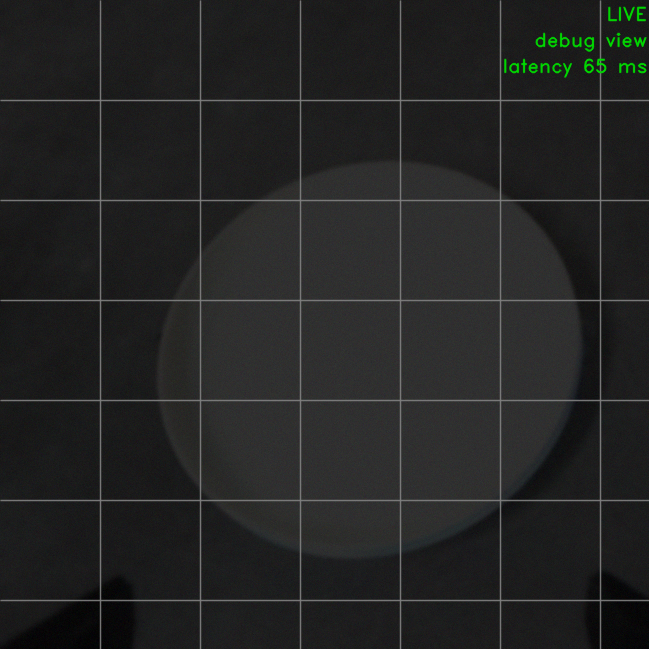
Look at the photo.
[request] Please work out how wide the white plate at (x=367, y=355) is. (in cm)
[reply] 20.3 cm
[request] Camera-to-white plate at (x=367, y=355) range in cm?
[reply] 40.3 cm
